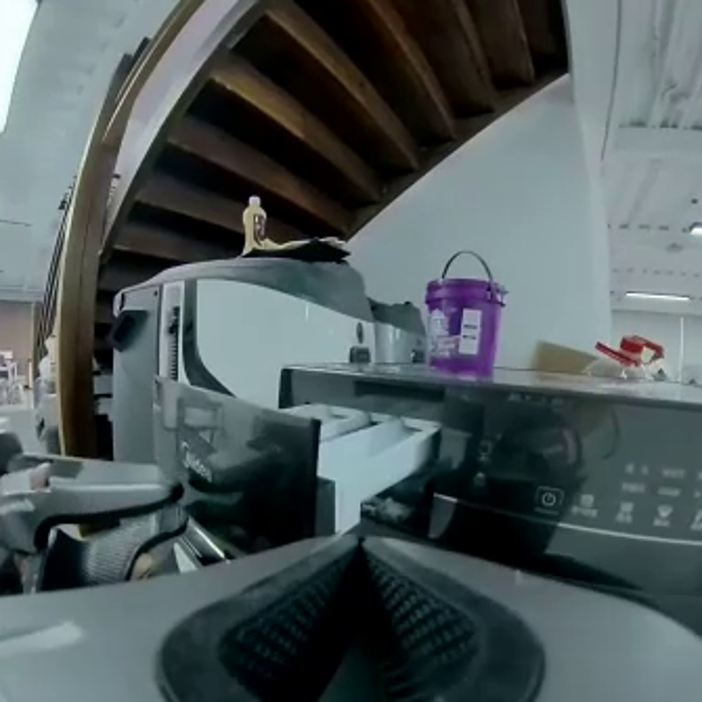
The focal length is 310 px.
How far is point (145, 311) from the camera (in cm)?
65.7
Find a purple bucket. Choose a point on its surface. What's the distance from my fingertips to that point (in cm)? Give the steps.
Where the fingertips would meet: pixel (344, 531), depth ≈ 10.7 cm
Purple bucket: pixel (462, 317), depth ≈ 57.6 cm
Forward = object depth − fingertip depth = 57.6 − 10.7 = 46.9 cm
Right of the fingertips ≈ 19.1 cm
Down from the fingertips ≈ -17.7 cm
Total distance = √(forward² + right² + down²) = √(46.9² + 19.1² + (-17.7)²) = 53.6 cm
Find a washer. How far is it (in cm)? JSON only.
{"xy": [631, 464], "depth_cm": 17.1}
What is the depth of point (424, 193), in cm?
162.7
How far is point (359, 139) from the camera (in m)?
1.329
